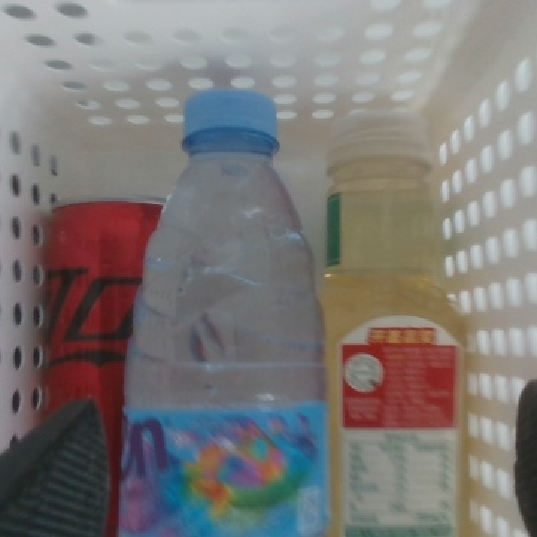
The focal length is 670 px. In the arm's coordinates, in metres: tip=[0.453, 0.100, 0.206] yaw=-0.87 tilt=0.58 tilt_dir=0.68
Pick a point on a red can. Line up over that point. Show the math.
Red can: at (102, 228)
Where the gripper would land: (315, 421)
Error right in the picture ≈ -0.076 m
Error up in the picture ≈ 0.074 m
Picture right, in the arm's axes = (cos(yaw), sin(yaw)) = (cos(-0.87), sin(-0.87)) = (0.645, -0.764)
Picture up, in the arm's axes = (-sin(yaw), cos(yaw)) = (0.764, 0.645)
Move = error right × picture right + error up × picture up = -0.076 × (0.645, -0.764) + 0.074 × (0.764, 0.645) = (0.008, 0.106) m
Goal = tip + move = (0.453, 0.100) + (0.008, 0.106) = (0.461, 0.206) m
Length of the move = √(0.008² + 0.106²) = 0.106 m
Already lined up (within 0.02 m)? 0.106 ≥ 0.02, so no
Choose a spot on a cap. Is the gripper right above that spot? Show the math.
Cap: at (387, 133)
Where the gripper would land: (315, 421)
Error right in the picture ≈ 0.034 m
Error up in the picture ≈ 0.106 m
Picture right, in the arm's axes = (cos(yaw), sin(yaw)) = (cos(-0.87), sin(-0.87)) = (0.645, -0.764)
Picture up, in the arm's axes = (-sin(yaw), cos(yaw)) = (0.764, 0.645)
Move = error right × picture right + error up × picture up = 0.034 × (0.645, -0.764) + 0.106 × (0.764, 0.645) = (0.103, 0.042) m
Goal = tip + move = (0.453, 0.100) + (0.103, 0.042) = (0.556, 0.142) m
Length of the move = √(0.103² + 0.042²) = 0.111 m
Lined up (within 0.02 m)? 0.111 ≥ 0.02, so no
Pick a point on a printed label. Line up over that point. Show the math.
Printed label: at (224, 467)
Where the gripper would land: (315, 421)
Error right in the picture ≈ -0.026 m
Error up in the picture ≈ -0.011 m
Picture right, in the arm's axes = (cos(yaw), sin(yaw)) = (cos(-0.87), sin(-0.87)) = (0.645, -0.764)
Picture up, in the arm's axes = (-sin(yaw), cos(yaw)) = (0.764, 0.645)
Move = error right × picture right + error up × picture up = -0.026 × (0.645, -0.764) + (-0.011) × (0.764, 0.645) = (-0.025, 0.013) m
Goal = tip + move = (0.453, 0.100) + (-0.025, 0.013) = (0.428, 0.113) m
Length of the move = √((-0.025)² + 0.013²) = 0.028 m
Already lined up (within 0.02 m)? 0.028 ≥ 0.02, so no
